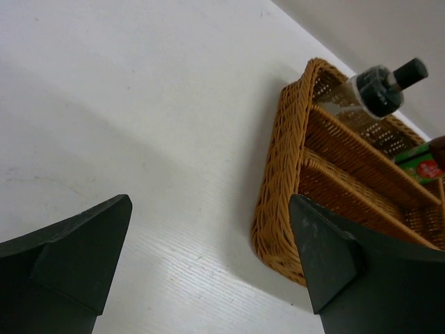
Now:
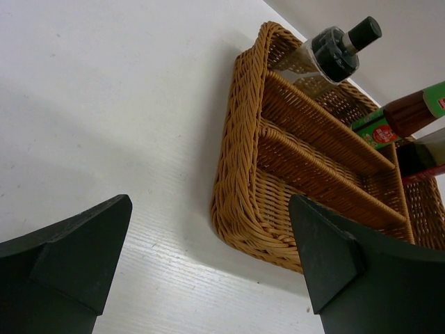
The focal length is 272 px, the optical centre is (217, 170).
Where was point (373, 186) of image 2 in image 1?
[416, 221]
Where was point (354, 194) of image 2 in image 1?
[394, 227]
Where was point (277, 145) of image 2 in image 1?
[317, 175]
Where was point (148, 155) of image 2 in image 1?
[199, 176]
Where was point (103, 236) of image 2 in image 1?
on the gripper
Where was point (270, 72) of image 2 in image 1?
[314, 106]
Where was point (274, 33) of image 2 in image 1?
[320, 69]
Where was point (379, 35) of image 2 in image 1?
[425, 76]
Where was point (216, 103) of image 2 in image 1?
[261, 131]
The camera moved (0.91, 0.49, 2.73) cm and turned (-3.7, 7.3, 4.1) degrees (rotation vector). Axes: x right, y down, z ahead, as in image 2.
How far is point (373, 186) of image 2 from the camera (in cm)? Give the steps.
Match in image 1: (416, 221)
Lens distortion: small
Without the rotation = (416, 221) rotated by (3.7, -7.3, -4.1) degrees = (368, 188)
Shift in x = 368 − 373 = -5 px, too small to triangulate
Estimated depth ≈ 41.3 cm
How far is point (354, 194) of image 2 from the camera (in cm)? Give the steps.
Match in image 1: (394, 227)
Lens distortion: small
Without the rotation = (394, 227) rotated by (3.7, -7.3, -4.1) degrees = (350, 195)
Shift in x = 350 − 354 = -4 px, too small to triangulate
Estimated depth ≈ 31.4 cm
